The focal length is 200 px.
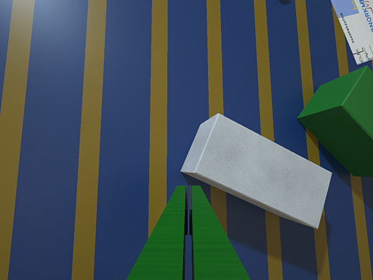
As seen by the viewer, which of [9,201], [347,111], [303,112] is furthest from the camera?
[303,112]

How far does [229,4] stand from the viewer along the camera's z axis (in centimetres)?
18.4

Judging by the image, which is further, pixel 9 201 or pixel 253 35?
pixel 253 35

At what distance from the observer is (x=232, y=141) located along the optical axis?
12.6cm

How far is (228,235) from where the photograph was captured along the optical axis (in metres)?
0.16

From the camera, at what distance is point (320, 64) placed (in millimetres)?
202

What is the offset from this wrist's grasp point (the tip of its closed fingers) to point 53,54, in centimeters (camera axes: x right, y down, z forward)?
(-9.4, -8.8, 4.3)

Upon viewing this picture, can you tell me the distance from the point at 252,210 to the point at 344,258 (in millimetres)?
101

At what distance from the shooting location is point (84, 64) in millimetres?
146

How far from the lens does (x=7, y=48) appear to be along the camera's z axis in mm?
136

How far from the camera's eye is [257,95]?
0.18 metres

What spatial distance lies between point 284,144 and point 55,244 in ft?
0.62

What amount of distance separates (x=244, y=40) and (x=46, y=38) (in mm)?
158

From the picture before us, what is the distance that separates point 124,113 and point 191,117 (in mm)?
51

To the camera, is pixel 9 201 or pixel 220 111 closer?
pixel 9 201

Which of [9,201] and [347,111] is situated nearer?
[9,201]

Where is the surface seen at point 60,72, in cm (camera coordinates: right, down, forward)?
(-8.9, -4.8, 14.2)

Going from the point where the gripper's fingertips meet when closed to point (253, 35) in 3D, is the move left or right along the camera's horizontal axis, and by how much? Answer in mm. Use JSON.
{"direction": "right", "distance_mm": 60}

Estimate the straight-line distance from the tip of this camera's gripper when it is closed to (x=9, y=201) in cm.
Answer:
11.4

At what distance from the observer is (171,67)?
0.533 ft

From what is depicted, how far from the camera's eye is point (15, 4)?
14.0cm

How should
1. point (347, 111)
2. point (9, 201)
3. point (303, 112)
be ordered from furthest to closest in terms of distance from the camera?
point (303, 112)
point (347, 111)
point (9, 201)

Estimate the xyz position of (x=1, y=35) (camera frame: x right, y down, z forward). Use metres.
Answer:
(-0.124, -0.070, 0.136)

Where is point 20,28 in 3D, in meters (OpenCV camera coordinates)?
(-0.114, -0.076, 0.139)

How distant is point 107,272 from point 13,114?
0.12 meters

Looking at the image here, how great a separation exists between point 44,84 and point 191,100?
10.5 centimetres
